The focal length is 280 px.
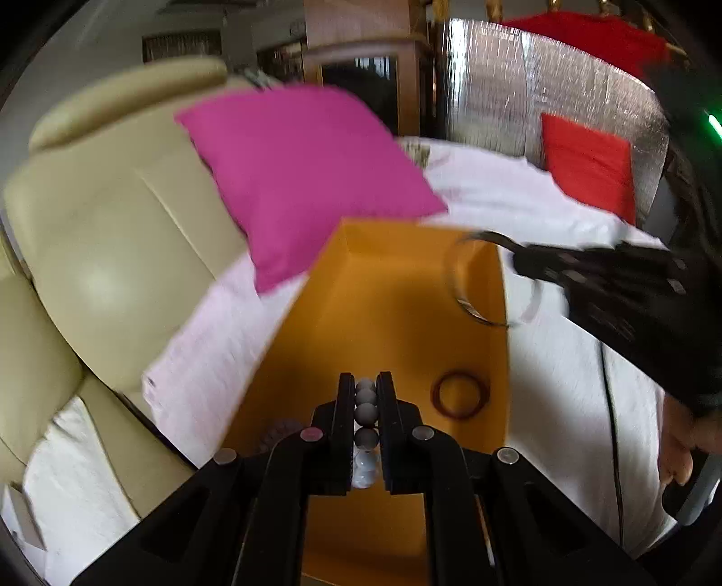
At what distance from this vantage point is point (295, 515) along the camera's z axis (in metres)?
0.05

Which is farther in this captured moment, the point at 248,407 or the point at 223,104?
the point at 223,104

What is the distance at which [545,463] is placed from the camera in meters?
0.17

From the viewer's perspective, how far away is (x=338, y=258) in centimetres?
35.7

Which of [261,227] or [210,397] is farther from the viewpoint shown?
[261,227]

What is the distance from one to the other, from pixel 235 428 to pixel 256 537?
0.578 feet

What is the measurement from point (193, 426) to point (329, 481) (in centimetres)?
27.6

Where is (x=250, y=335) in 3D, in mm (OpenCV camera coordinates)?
(-135, 31, 319)

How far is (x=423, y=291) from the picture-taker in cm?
33.2

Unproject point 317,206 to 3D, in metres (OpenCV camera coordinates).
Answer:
(-0.058, -0.138, 0.349)

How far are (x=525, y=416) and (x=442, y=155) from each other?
2.000 ft

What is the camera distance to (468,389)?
238mm

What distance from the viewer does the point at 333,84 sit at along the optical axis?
740mm

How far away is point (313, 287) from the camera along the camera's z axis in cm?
30.0

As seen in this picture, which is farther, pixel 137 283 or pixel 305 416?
pixel 137 283

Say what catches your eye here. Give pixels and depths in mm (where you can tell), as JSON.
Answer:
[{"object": "cream sofa", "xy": [112, 235]}, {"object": "open orange box", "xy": [383, 288], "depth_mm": 345}, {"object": "purple bead bracelet", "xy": [282, 430]}, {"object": "pink cushion", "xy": [307, 176], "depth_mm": 346}, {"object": "gold metal bangle", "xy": [473, 288]}, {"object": "red cushion", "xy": [586, 167]}]

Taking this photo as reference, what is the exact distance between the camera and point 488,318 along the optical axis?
273 millimetres

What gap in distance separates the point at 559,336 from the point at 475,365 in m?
0.12
